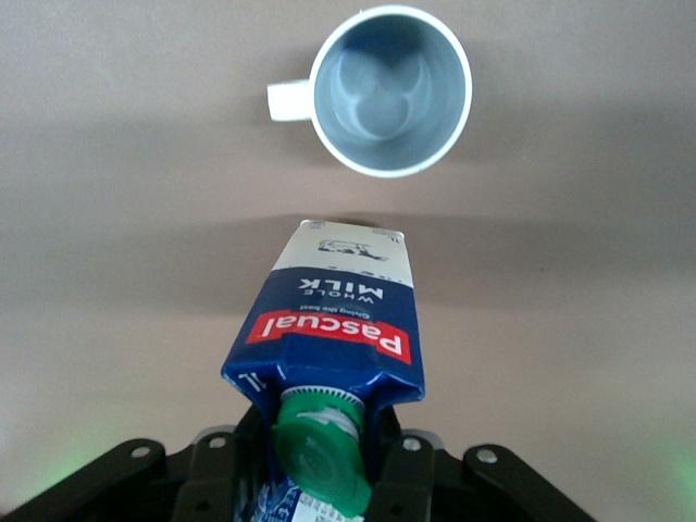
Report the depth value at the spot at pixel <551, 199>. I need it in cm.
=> approximately 33.0 centimetres
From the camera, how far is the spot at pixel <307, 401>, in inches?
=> approximately 5.0 inches
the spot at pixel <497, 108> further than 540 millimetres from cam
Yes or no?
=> no
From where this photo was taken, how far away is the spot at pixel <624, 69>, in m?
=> approximately 0.289 metres
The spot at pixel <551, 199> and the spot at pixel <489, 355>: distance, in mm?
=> approximately 153 millimetres
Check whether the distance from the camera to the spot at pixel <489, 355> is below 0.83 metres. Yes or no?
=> yes
